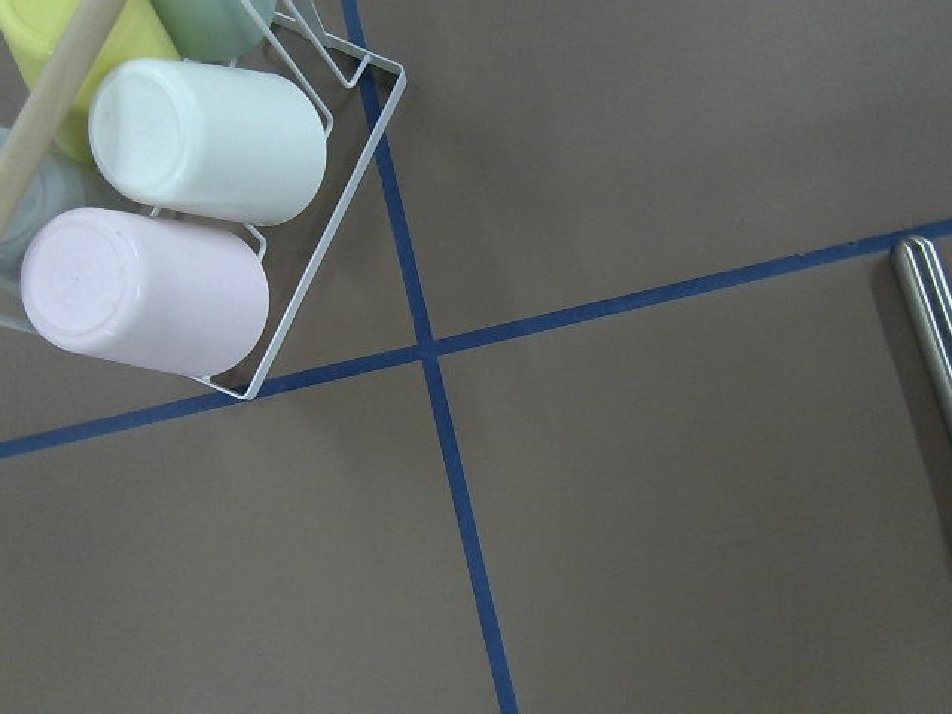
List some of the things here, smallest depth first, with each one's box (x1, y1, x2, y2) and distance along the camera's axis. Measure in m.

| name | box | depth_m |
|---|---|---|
| wooden stick | [0, 0, 126, 237] | 0.265 |
| yellow cup | [0, 0, 180, 164] | 0.276 |
| white plastic cup | [21, 208, 269, 376] | 0.278 |
| metal rod | [0, 315, 36, 335] | 0.289 |
| white plastic cup | [89, 58, 326, 225] | 0.291 |

